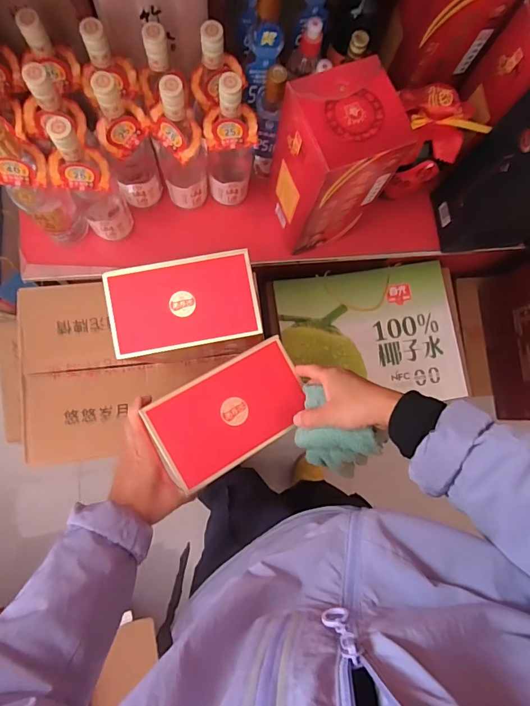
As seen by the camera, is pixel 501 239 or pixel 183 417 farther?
pixel 501 239

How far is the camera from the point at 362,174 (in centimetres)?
53.0

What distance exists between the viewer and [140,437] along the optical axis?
476mm

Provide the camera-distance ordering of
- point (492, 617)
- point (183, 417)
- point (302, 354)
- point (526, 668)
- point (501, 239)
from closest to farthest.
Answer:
point (526, 668) < point (492, 617) < point (183, 417) < point (501, 239) < point (302, 354)

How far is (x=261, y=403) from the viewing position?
499mm

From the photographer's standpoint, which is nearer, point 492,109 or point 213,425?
point 213,425

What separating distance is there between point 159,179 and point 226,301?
1.116 feet

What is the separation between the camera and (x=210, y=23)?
52.3 cm

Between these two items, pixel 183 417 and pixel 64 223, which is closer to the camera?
pixel 183 417

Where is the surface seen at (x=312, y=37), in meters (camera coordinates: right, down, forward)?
(0.068, -0.453, 0.597)

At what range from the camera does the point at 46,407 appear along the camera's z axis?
0.747 meters

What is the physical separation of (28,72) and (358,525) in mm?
611

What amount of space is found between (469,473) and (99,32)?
25.34 inches

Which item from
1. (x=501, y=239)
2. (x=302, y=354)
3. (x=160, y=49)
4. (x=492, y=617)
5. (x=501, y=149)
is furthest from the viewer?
(x=302, y=354)

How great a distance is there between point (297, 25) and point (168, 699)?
78.1 centimetres

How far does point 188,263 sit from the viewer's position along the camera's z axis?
1.725 ft

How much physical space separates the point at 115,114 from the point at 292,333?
55.5cm

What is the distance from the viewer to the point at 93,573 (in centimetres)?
38.2

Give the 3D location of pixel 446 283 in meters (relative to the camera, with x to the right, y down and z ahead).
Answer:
(0.446, -0.171, 1.020)

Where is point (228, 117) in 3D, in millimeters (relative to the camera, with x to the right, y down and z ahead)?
(-48, -316, 556)

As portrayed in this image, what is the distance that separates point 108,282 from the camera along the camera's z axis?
0.519 metres

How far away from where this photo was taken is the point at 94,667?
34.9 cm

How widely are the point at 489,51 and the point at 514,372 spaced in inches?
26.94
